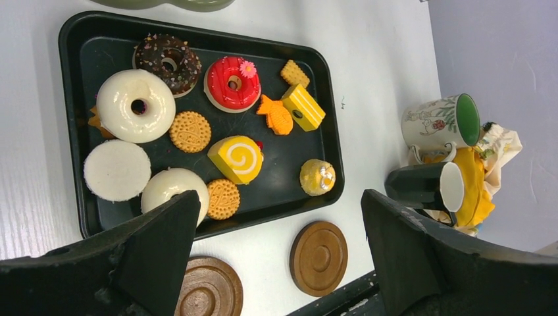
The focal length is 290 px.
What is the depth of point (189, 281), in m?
0.314
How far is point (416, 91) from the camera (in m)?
0.647
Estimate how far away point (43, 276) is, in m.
0.051
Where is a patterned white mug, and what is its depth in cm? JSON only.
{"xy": [440, 123], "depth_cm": 53.0}
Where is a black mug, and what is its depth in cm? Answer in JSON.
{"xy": [423, 185], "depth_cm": 47.4}
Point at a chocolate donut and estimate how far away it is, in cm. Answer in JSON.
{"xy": [165, 57], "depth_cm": 31.3}
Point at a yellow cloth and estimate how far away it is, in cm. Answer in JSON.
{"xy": [477, 207], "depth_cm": 52.4}
